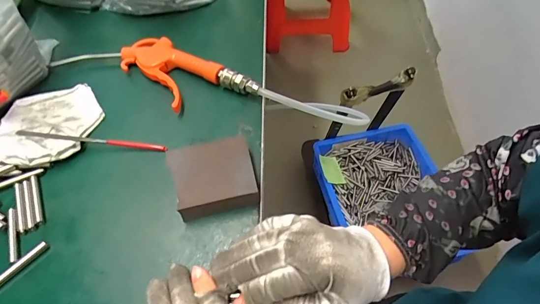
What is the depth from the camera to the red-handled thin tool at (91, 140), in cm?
37.8
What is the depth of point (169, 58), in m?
0.41
